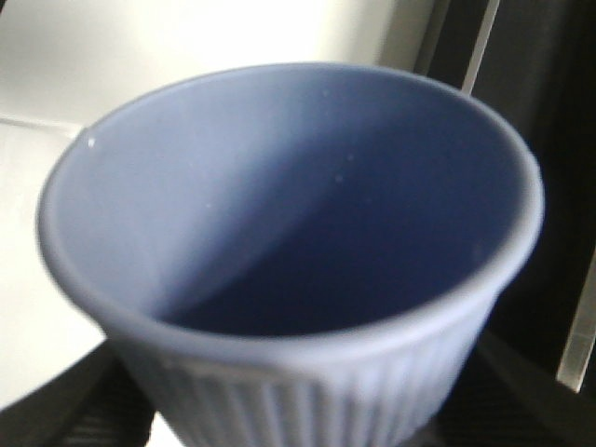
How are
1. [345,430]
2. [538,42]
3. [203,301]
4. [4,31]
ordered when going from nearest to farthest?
[345,430]
[203,301]
[538,42]
[4,31]

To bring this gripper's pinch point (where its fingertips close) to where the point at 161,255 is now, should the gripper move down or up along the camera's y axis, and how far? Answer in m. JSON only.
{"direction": "up", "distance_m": 0.022}

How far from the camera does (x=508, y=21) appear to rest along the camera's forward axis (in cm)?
31.2

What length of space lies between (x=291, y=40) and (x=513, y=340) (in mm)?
274

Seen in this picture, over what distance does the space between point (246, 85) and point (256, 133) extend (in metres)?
0.012

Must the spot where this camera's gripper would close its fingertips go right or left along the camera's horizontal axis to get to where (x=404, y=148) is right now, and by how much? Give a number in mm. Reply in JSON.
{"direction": "right", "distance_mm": 23}

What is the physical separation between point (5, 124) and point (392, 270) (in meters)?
0.335

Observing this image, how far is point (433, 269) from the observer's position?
0.107m

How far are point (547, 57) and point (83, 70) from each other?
33.6 cm

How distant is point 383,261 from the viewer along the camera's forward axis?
12.5 centimetres

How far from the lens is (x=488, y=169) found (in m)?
0.082

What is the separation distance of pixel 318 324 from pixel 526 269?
0.728 ft

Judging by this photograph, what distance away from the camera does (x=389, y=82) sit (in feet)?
0.340

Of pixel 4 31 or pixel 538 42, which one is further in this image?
pixel 4 31

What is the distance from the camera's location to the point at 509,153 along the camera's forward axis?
7.6 centimetres

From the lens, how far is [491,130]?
0.271 feet

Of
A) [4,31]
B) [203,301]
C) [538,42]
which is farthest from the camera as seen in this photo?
[4,31]

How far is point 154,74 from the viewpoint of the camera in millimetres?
354

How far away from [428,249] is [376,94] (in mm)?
38

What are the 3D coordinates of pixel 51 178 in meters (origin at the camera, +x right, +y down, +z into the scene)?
(-0.043, -0.006, 0.080)

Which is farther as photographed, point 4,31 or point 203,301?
point 4,31

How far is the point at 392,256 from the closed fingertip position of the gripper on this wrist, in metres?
0.031

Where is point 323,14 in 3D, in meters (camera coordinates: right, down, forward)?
(0.017, -0.157, 0.362)

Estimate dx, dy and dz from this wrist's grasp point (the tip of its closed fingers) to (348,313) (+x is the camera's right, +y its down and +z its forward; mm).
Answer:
(14, -1, 24)

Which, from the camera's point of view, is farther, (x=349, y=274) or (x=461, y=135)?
(x=349, y=274)

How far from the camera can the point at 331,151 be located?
0.388 feet

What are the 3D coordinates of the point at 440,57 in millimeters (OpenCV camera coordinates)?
(86, -97, 284)
